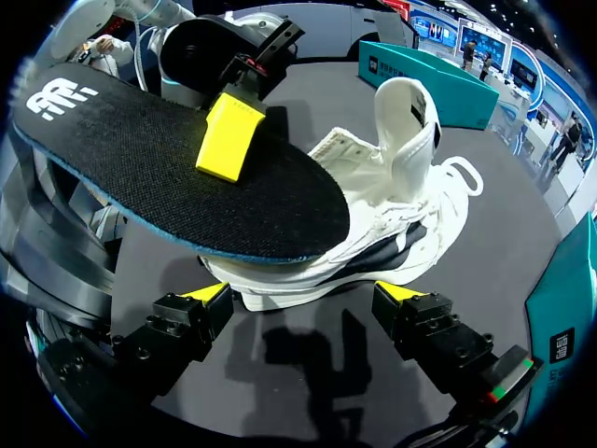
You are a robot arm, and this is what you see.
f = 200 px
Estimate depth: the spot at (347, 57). 192.3 centimetres, roughly.
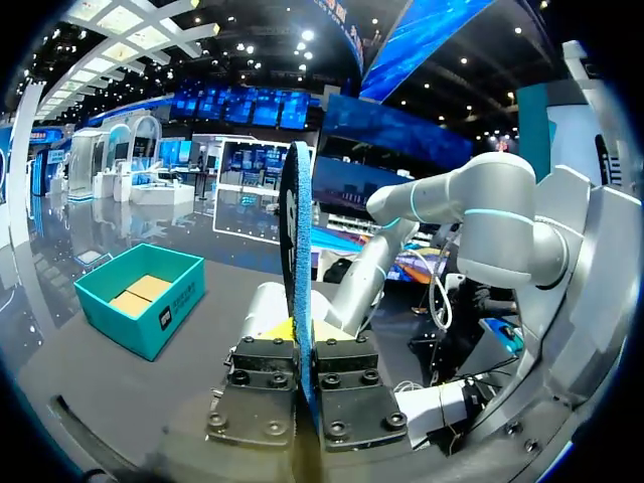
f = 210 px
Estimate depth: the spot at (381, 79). 390.9 centimetres, roughly.
